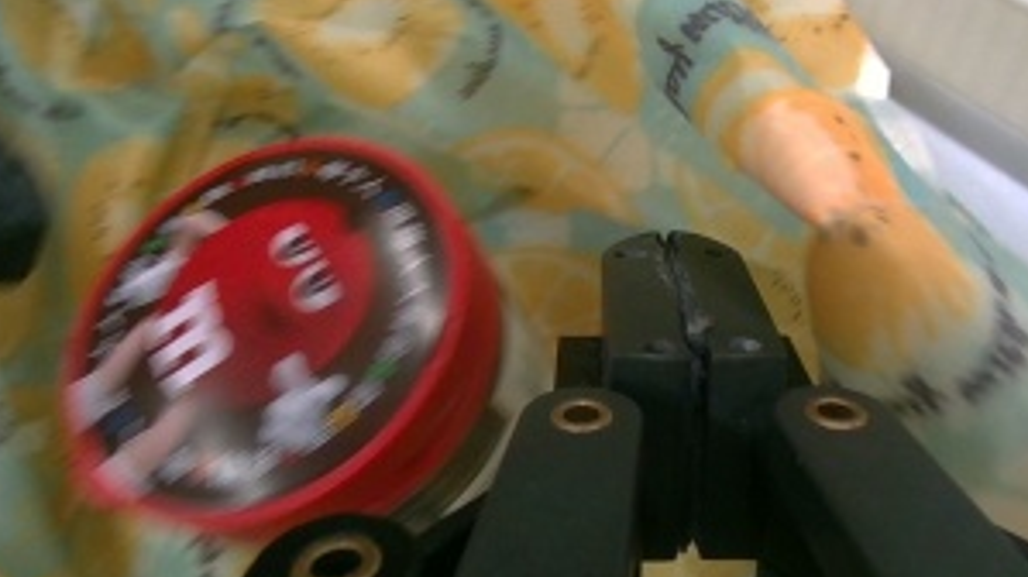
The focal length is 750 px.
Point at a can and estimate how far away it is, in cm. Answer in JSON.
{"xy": [280, 369], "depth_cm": 10.3}
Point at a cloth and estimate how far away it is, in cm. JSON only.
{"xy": [170, 15], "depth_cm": 17.5}
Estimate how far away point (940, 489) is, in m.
0.06
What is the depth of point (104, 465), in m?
0.10
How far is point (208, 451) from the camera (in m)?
0.10
